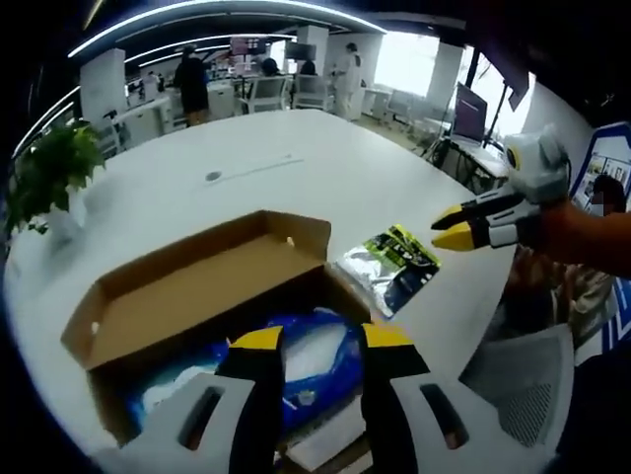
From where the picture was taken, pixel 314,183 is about 45.8 centimetres away.
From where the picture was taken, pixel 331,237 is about 34.6 centimetres away.
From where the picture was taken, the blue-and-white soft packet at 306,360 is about 16.3 centimetres away.
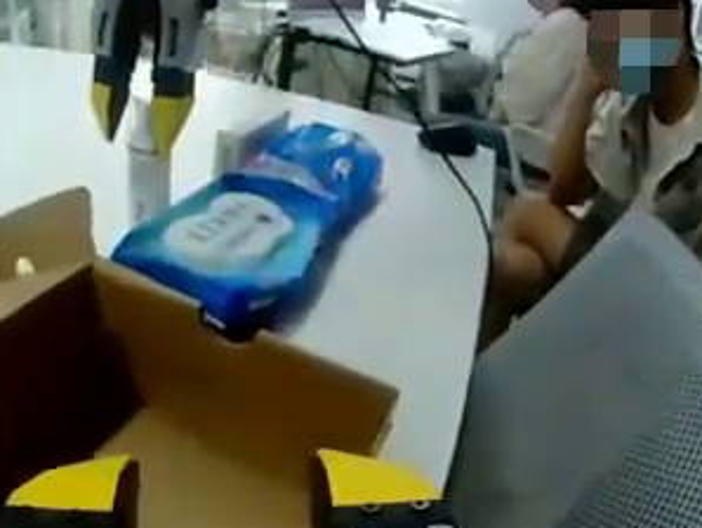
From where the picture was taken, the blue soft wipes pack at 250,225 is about 36.5 centimetres away.
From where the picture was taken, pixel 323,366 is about 19.5 centimetres away.
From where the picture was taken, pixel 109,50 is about 29.8 centimetres away.
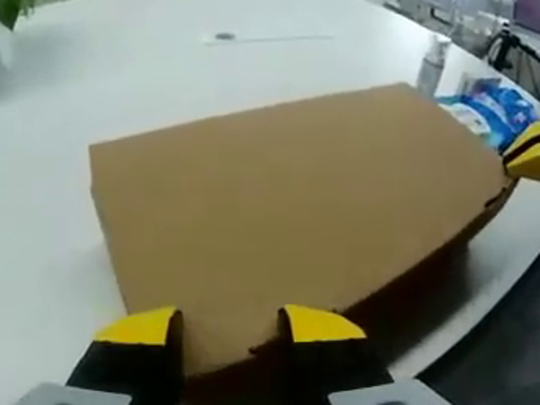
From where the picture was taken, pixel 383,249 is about 15.8 centimetres away.
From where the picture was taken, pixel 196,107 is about 39.3 centimetres away.
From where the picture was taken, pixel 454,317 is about 23.6 centimetres away.
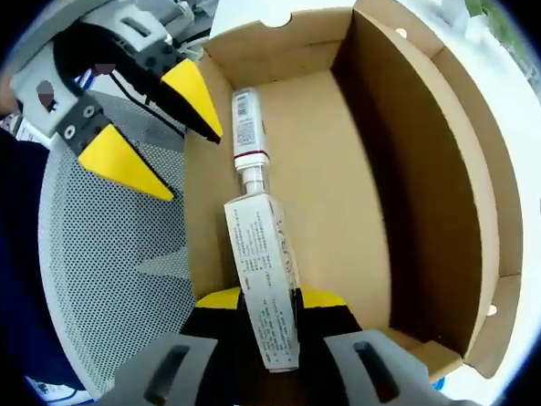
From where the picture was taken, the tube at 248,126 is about 16.2 centimetres away.
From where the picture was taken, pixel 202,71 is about 13.0 centimetres away.
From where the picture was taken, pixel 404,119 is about 10.7 centimetres away.
